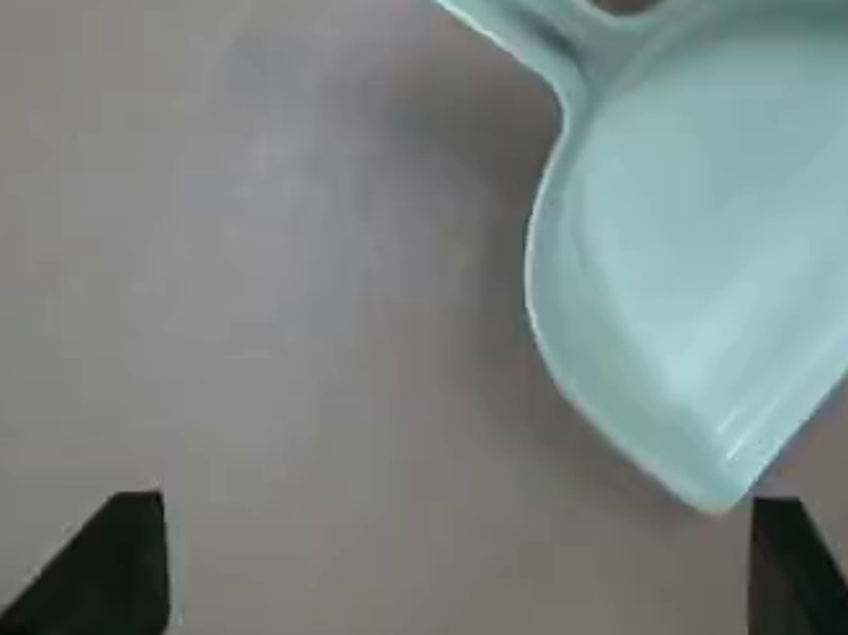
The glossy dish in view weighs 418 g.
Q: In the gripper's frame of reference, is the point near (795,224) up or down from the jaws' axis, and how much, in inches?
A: 0.2 in up.
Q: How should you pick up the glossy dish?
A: Gently, gripping it by the rim
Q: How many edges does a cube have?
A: 12
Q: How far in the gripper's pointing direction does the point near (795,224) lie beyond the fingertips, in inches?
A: 9.9 in.
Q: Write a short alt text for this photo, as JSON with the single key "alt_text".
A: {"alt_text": "A glossy light blue dish, partly out of frame, on a plain greyish surface, with dark gripper fingers at the lower corners."}
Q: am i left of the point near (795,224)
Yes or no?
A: Yes.
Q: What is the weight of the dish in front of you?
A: 418 g
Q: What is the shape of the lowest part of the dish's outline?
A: A rounded point
